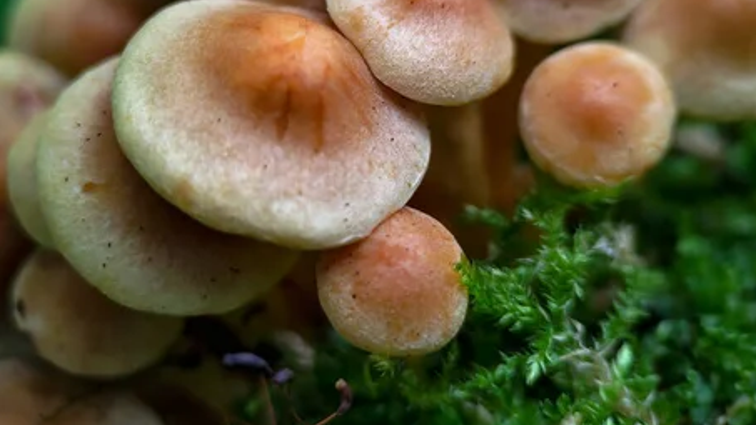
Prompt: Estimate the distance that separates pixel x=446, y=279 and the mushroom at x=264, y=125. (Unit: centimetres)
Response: The straight-line distance between pixel x=446, y=279 and the mushroom at x=264, y=125 is 2.8 centimetres.

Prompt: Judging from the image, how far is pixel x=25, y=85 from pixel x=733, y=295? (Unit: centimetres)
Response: Pixel x=25, y=85 and pixel x=733, y=295 sit about 10.5 centimetres from each other.

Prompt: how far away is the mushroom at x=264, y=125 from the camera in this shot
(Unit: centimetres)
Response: The distance between the camera and the mushroom at x=264, y=125 comes out to 16.2 centimetres.

